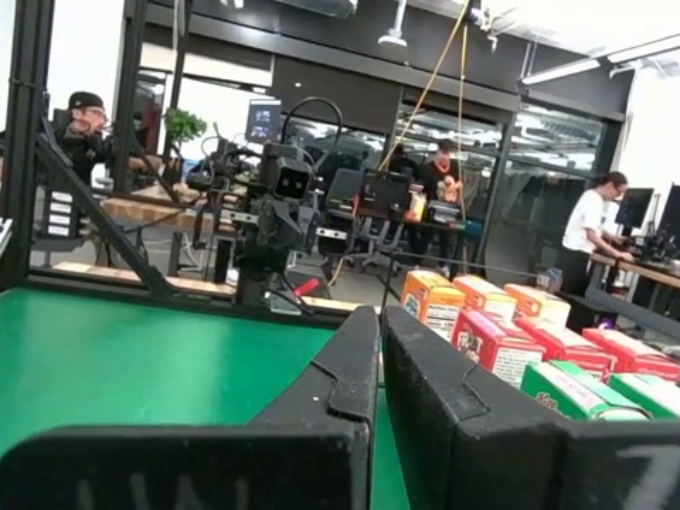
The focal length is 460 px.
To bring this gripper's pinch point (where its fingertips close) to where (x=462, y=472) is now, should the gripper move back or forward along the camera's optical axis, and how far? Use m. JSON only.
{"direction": "back", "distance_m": 0.051}

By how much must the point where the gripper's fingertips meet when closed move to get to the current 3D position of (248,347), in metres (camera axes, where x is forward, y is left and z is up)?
(0.524, 0.136, -0.108)

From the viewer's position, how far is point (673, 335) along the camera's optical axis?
10.428ft

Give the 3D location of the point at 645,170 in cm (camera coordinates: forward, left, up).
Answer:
(476.9, -318.6, 87.9)

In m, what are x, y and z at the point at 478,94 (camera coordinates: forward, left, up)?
(5.140, -1.543, 1.794)

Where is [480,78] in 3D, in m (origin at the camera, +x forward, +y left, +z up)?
(5.136, -1.575, 1.968)

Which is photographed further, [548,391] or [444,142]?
[444,142]

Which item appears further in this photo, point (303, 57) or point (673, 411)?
point (303, 57)

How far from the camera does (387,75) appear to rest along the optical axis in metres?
4.933

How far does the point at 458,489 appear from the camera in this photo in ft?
0.197

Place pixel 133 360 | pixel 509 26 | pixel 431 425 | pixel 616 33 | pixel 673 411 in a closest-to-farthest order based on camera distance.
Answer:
1. pixel 431 425
2. pixel 673 411
3. pixel 133 360
4. pixel 616 33
5. pixel 509 26

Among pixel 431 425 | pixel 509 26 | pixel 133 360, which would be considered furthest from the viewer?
pixel 509 26

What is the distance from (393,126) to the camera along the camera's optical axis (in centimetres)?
500.2

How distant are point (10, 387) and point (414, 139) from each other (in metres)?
4.992

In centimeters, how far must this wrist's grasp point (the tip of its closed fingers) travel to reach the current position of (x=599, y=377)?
30.7

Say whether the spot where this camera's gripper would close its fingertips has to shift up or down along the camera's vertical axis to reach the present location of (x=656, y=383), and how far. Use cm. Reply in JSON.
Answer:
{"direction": "down", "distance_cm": 6.3}

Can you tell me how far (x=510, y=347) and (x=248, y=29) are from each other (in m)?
5.065

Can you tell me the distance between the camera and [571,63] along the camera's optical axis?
513.2 centimetres

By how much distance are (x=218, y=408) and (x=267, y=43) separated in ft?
16.067

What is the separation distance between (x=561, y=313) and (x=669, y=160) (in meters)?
5.144

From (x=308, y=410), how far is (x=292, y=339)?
0.647m

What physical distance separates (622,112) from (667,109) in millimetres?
623

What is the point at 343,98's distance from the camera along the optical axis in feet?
16.078

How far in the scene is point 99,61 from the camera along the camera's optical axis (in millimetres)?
3884

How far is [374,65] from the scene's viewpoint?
4.905 meters

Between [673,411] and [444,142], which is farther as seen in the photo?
[444,142]

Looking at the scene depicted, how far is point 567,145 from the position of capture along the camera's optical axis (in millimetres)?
5237
